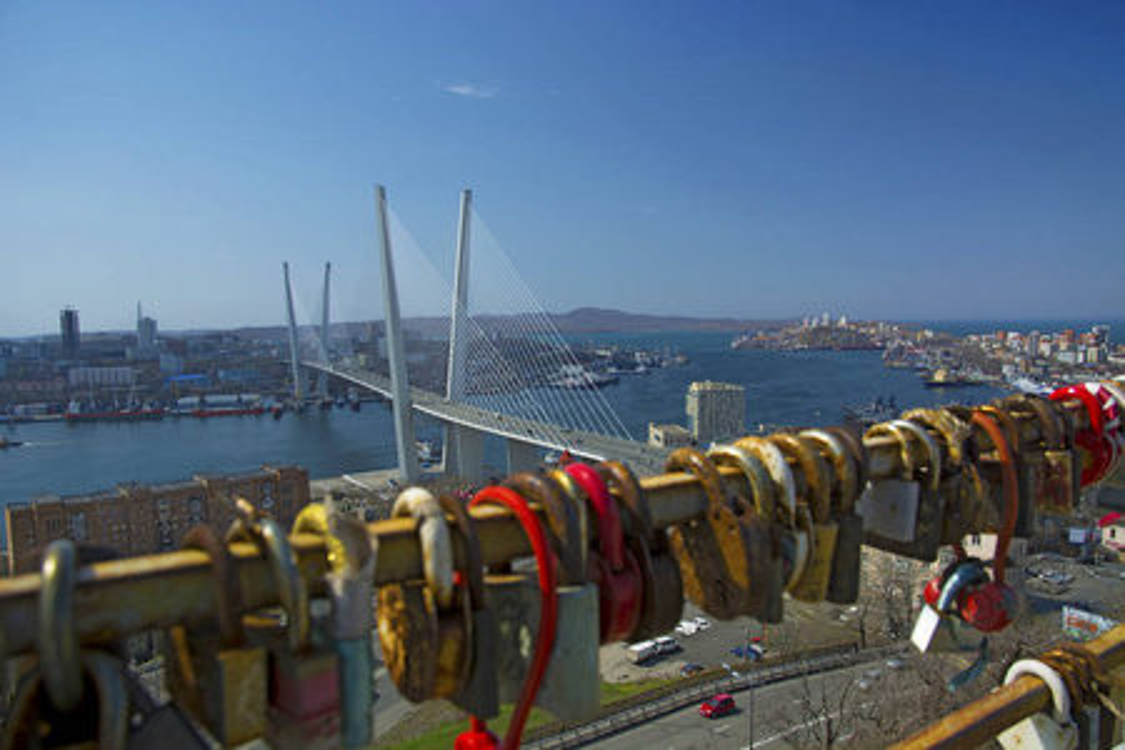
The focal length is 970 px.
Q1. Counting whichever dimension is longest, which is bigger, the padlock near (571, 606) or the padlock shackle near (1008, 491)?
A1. The padlock

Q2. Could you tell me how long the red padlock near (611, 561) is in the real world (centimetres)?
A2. 8.0 cm

